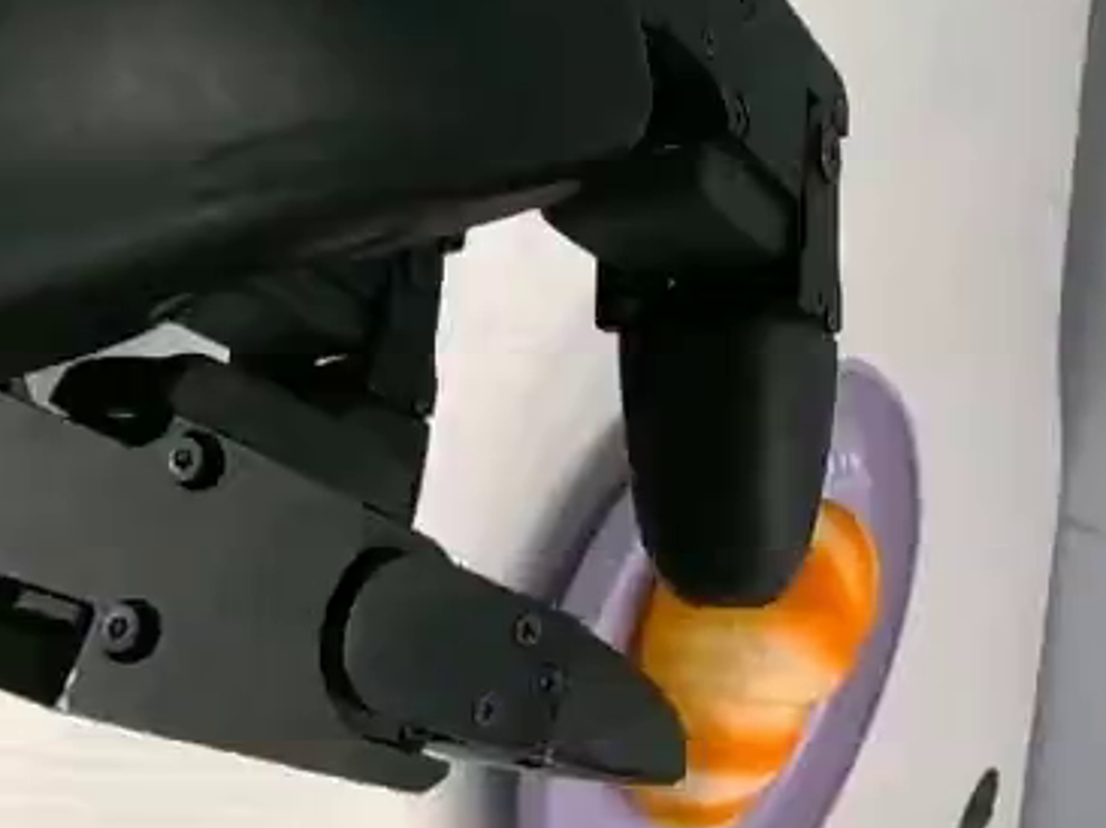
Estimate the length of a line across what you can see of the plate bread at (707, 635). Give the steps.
Real size ≈ 6.0 cm
Opposite edges: (648, 594), (814, 709)
Size in the image = √((814 - 648)² + (709 - 594)²) = 202 px
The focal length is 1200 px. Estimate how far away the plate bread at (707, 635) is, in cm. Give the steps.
Distance from the camera = focal length · real size / size in the image = 1200 · 6.0 / 202 = 35.6 cm
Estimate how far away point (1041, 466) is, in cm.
62.0
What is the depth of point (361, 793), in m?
0.266
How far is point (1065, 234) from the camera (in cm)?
55.6
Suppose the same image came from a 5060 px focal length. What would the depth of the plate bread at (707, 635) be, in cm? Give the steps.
Distance from the camera = focal length · real size / size in the image = 5060 · 6.0 / 202 = 150.3 cm
